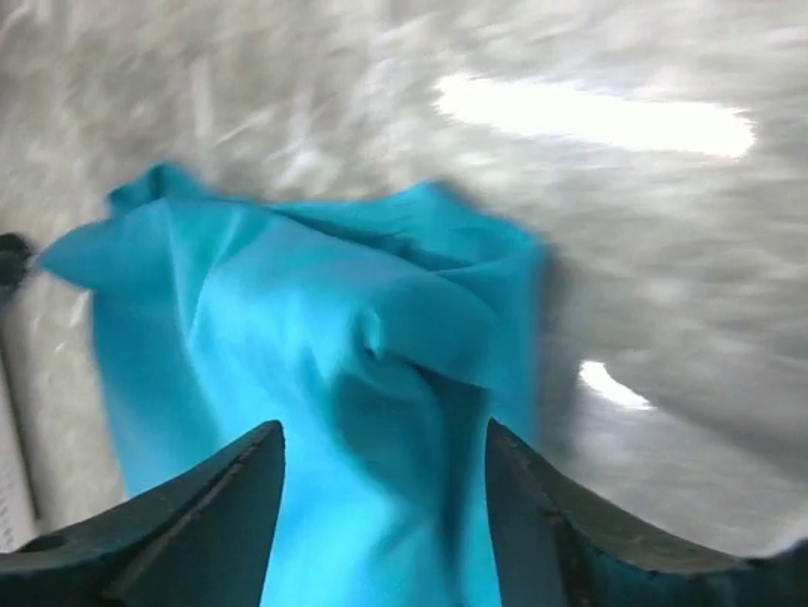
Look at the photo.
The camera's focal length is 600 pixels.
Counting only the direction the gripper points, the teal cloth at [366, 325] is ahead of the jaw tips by 0.018 m.
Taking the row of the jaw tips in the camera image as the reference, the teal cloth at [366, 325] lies above it.
